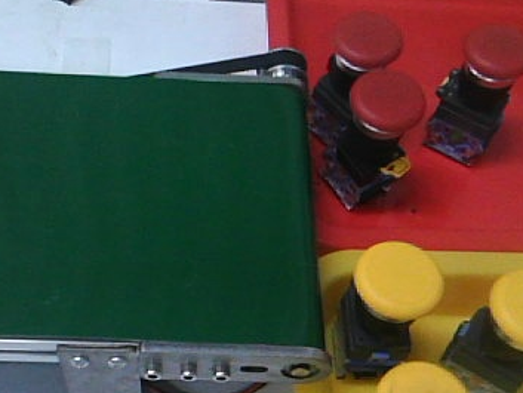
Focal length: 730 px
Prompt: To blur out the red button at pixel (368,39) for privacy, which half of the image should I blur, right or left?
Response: right

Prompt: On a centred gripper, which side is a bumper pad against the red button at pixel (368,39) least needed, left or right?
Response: left

